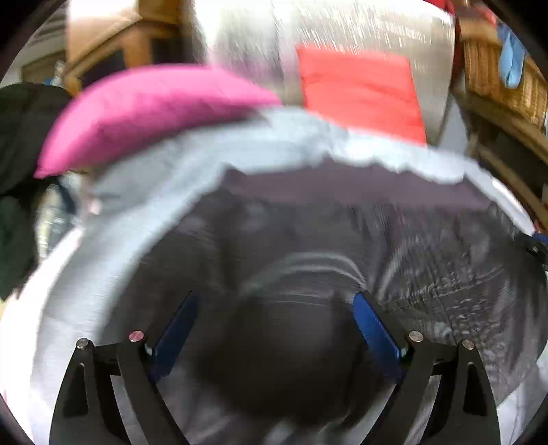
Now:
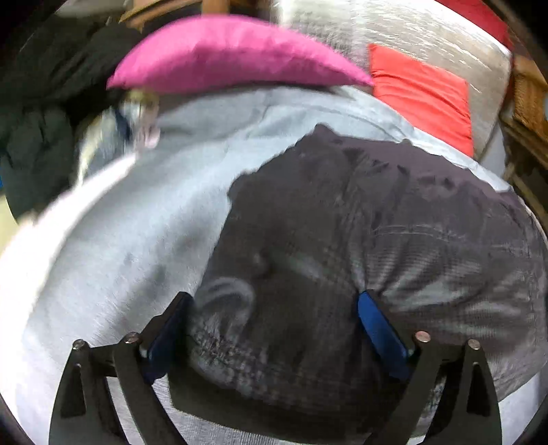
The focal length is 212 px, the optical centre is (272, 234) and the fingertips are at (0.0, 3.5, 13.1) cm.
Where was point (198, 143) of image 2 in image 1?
[128, 206]
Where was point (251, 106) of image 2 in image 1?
[163, 162]
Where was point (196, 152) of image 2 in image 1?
[128, 217]
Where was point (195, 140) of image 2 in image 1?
[126, 202]
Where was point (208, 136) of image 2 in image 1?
[136, 197]
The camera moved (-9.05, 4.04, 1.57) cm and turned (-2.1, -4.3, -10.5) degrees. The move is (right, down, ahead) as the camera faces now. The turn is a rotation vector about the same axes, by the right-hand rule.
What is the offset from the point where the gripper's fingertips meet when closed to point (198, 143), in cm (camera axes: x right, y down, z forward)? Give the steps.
Match in image 1: (128, 206)
Lens distortion: too large to triangulate
Depth by eye ≈ 27.1 cm
Right of the camera ≈ -10.6 cm
Down from the camera ≈ -13.2 cm
From the fingertips = (right, down, depth) - fingertips = (-10.6, -13.2, 27.1) - (0.0, 3.5, 13.1) = (-10.6, -16.7, 14.0) cm
If I closed now, would that point be between the fingertips? no
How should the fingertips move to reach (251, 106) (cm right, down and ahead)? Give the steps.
Match in image 1: (163, 162)
Lens distortion: too large to triangulate
Depth by eye ≈ 27.3 cm
Right of the camera ≈ -3.0 cm
Down from the camera ≈ -19.1 cm
From the fingertips = (right, down, depth) - fingertips = (-3.0, -19.1, 27.3) - (0.0, 3.5, 13.1) = (-3.0, -22.6, 14.2) cm
If I closed now, would that point be between the fingertips? no
